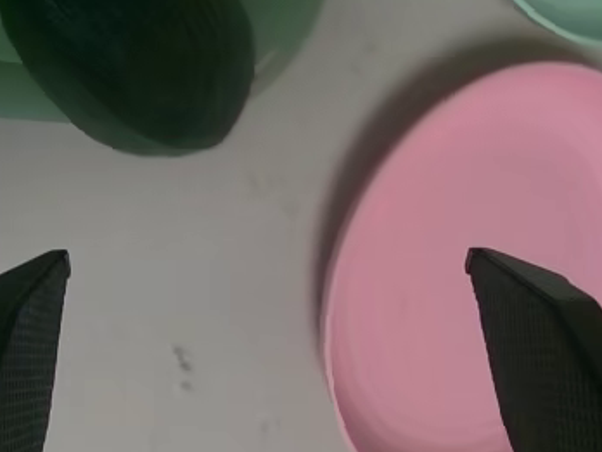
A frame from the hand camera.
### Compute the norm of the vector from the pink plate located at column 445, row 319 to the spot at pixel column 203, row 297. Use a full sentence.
Measured in 3D, the distance from the pink plate located at column 445, row 319 to the spot at pixel column 203, row 297 is 10.6 cm.

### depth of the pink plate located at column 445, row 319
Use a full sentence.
From the lens, the pink plate located at column 445, row 319 is about 29.0 cm away.

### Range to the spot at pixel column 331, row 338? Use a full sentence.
Measured from the camera, the spot at pixel column 331, row 338 is 26.5 cm away.

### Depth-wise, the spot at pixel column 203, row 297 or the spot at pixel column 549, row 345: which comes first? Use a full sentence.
Out of the spot at pixel column 203, row 297 and the spot at pixel column 549, row 345, closest to the camera is the spot at pixel column 549, row 345.

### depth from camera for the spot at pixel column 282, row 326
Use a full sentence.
The distance from the camera to the spot at pixel column 282, row 326 is 26.1 cm.

